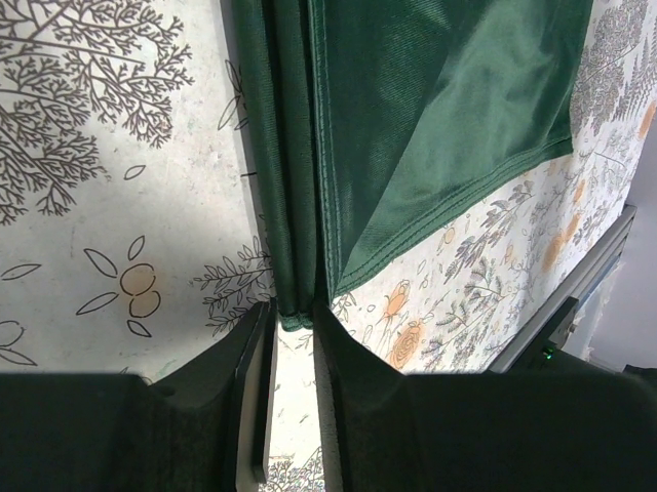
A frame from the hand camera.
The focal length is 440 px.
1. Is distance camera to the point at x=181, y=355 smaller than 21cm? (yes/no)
Yes.
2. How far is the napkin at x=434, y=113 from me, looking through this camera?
Roughly 18.6cm.
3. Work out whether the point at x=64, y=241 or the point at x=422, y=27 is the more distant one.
The point at x=422, y=27.
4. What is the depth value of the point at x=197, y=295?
Roughly 12.8cm.
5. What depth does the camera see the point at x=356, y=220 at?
Roughly 16.7cm.
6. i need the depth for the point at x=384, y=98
Roughly 15.5cm.
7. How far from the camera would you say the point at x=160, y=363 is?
Roughly 12.6cm.
